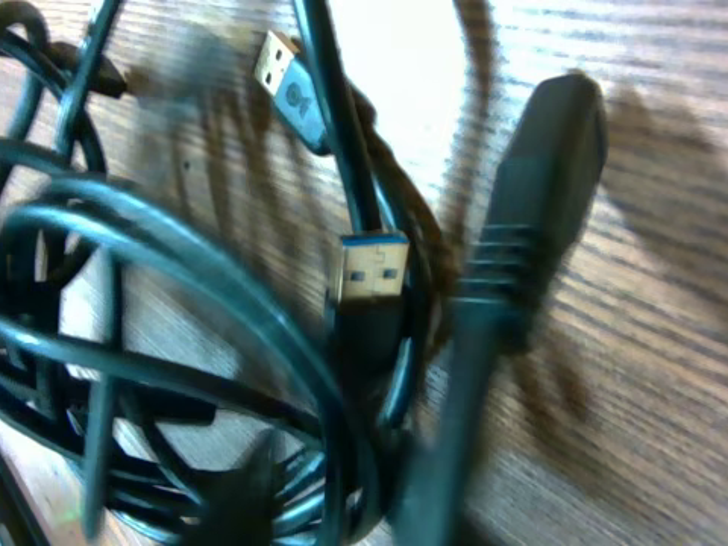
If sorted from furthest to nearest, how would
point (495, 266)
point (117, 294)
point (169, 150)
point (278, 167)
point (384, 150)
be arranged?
point (117, 294) → point (169, 150) → point (278, 167) → point (384, 150) → point (495, 266)

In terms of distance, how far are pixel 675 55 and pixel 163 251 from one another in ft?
0.321

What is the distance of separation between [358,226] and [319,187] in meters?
0.029

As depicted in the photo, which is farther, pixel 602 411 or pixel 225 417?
pixel 225 417

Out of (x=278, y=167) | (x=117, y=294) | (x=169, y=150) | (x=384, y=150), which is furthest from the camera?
(x=117, y=294)

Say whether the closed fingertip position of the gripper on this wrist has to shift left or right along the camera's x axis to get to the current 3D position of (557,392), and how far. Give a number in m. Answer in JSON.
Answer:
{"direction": "right", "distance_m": 0.041}

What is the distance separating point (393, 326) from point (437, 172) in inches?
1.29

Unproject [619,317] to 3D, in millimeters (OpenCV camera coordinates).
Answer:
(43, 8, 85)

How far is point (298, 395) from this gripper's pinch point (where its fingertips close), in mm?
47

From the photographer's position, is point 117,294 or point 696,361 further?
point 117,294

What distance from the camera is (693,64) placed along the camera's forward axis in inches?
2.85

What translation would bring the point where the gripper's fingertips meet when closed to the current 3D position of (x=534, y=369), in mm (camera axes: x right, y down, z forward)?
(38, -16, 1)

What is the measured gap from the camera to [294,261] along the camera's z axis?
133 mm

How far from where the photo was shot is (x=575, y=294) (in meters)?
0.088

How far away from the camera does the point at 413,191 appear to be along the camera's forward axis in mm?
106

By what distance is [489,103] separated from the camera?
0.302ft

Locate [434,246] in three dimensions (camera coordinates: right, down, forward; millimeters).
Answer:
(15, -6, 105)

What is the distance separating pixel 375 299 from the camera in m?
0.096

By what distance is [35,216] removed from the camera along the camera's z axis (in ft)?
0.388

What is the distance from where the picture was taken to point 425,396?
112 millimetres

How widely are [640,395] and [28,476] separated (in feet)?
1.499

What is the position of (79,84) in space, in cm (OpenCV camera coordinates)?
(-8.8, -5.9, 14.7)

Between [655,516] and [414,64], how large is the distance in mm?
94

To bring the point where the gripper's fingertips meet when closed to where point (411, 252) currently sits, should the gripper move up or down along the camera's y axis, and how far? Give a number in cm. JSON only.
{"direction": "up", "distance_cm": 3.9}

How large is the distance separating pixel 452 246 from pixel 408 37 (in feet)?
0.143

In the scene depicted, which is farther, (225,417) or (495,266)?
(225,417)

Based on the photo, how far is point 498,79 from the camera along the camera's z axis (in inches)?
3.55
